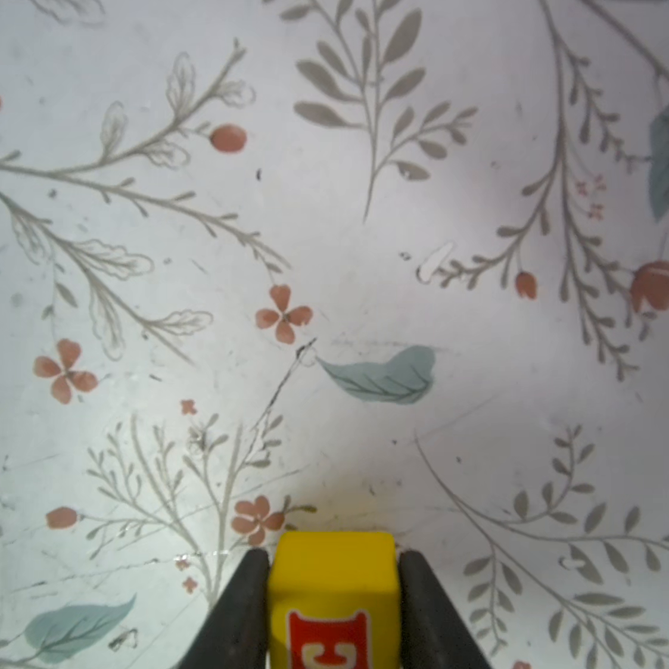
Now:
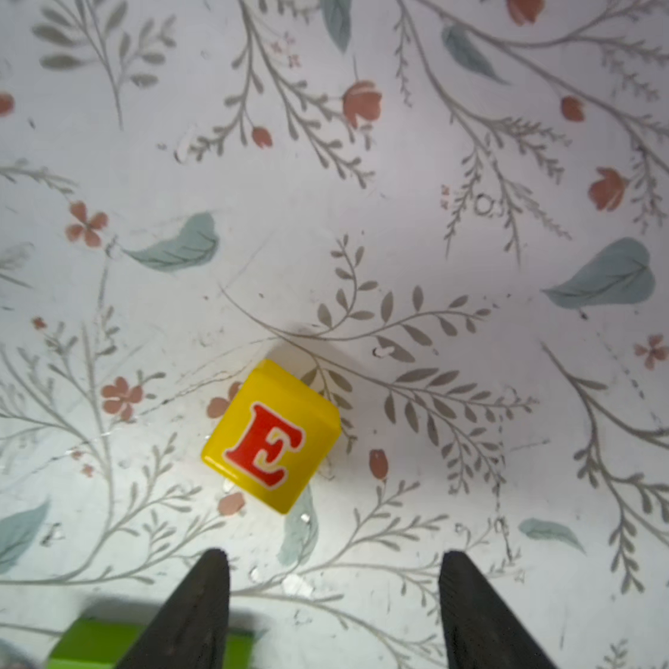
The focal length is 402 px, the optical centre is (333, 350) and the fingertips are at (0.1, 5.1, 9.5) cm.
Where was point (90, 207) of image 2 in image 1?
[295, 296]
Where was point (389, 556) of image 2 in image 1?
out of view
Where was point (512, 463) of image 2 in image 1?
out of view
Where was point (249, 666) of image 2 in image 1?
out of view
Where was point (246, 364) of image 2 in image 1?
[412, 528]
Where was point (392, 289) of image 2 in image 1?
[608, 500]
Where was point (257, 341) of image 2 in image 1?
[435, 508]
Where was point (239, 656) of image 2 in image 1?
out of view
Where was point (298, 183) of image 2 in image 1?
[547, 350]
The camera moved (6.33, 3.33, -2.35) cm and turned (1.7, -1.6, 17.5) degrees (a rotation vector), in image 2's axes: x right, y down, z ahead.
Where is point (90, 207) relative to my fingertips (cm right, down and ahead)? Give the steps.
In image 1: (295, 296)
Lens distortion: small
Corrected for the turn = (295, 296) rotated by (-1.7, 1.6, -17.5) degrees = (294, 320)
Disparity in x = 294 - 90 = 204 px
Pixels from centre = 294 - 333 = -39 px
Depth = (focal length × move right - pixels from centre × move ahead) / disparity = (402 × 6.33 - (-39) × (-2.35)) / 204 = (2544.66 - 91.65) / 204 = 2453.01 / 204 = 12.0 cm
Right of the camera ≈ -7.3 cm
Down from the camera ≈ -4.0 cm
From the fingertips = (right, down, depth) - fingertips = (-7.3, -4.0, 12.0) - (0.1, 5.1, 9.5) = (-7.4, -9.1, 2.5) cm
Is that point where the fingertips would close? no
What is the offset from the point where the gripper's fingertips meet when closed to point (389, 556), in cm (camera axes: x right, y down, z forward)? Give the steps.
In image 1: out of view, so can't triangulate
Depth by eye ≈ 13.4 cm
Right of the camera ≈ 1.9 cm
Down from the camera ≈ 6.4 cm
From the fingertips = (right, down, depth) - fingertips = (1.9, 6.4, 13.4) - (0.1, 5.1, 9.5) = (1.8, 1.3, 3.9) cm
Is that point where the fingertips would close? no
